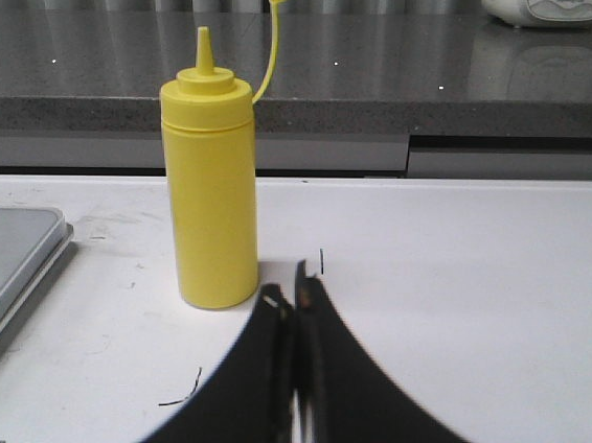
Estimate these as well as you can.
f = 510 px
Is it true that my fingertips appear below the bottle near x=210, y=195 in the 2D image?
yes
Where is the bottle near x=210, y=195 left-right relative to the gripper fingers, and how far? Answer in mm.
54 mm to the left
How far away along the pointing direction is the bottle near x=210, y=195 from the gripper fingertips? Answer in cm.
22.5 cm
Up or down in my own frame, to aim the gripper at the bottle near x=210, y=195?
down
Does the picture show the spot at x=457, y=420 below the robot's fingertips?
yes
